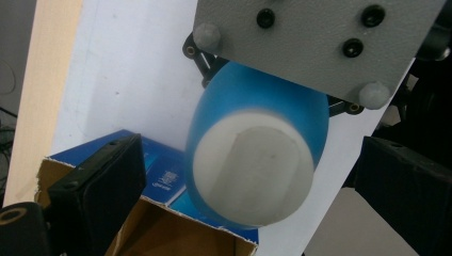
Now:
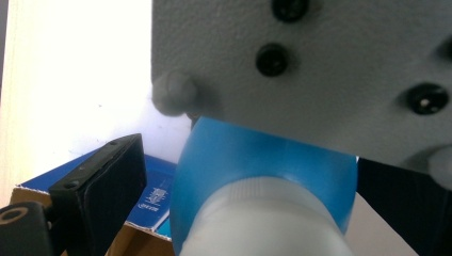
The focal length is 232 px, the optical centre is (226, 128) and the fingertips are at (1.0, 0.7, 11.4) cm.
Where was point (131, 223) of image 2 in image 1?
[147, 197]
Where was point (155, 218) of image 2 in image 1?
[167, 195]
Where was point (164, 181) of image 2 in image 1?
[174, 166]
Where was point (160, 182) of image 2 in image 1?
[171, 167]
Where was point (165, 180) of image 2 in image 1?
[175, 165]
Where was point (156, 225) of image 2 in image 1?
[169, 201]
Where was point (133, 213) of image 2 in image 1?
[148, 190]
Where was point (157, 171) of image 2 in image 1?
[167, 157]
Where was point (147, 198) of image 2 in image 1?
[160, 179]
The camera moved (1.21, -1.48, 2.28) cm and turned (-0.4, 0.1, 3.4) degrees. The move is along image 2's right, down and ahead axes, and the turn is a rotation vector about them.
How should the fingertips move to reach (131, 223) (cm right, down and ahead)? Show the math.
Same point in image 1: (147, 197)
Lens distortion: small
Without the rotation = (147, 197) rotated by (0.4, -0.1, -3.4) degrees = (151, 200)
Disparity in y = 200 - 223 = -23 px
Pixels from centre = 200 - 128 = 72 px
Depth = (focal length * move down - pixels from centre * move ahead) / disparity = (232 * (-1.48) - 72 * 2.28) / (-23) = (-343.36 - 164.16) / (-23) = -507.52 / (-23) = 22.1 cm
Right of the camera = (x - centre x) * depth / focal length = (131 - 226) * 22.1 / 232 = -9.0 cm
Down from the camera = (y - centre y) * depth / focal length = (223 - 128) * 22.1 / 232 = 9.0 cm
From the fingertips = (right, down, depth) - fingertips = (-9.0, 9.0, 22.1) - (1.0, 0.7, 11.4) = (-10.0, 8.3, 10.7) cm
Between the fingers? no
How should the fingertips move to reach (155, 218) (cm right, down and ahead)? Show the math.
Same point in image 1: (167, 195)
Lens distortion: small
Without the rotation = (167, 195) rotated by (0.4, -0.1, -3.4) degrees = (171, 197)
Disparity in y = 197 - 218 = -21 px
Pixels from centre = 197 - 128 = 69 px
Depth = (focal length * move down - pixels from centre * move ahead) / disparity = (232 * (-1.48) - 69 * 2.28) / (-21) = (-343.36 - 157.32) / (-21) = -500.68 / (-21) = 23.8 cm
Right of the camera = (x - centre x) * depth / focal length = (155 - 226) * 23.8 / 232 = -7.3 cm
Down from the camera = (y - centre y) * depth / focal length = (218 - 128) * 23.8 / 232 = 9.2 cm
From the fingertips = (right, down, depth) - fingertips = (-7.3, 9.2, 23.8) - (1.0, 0.7, 11.4) = (-8.3, 8.5, 12.4) cm
Between the fingers? no
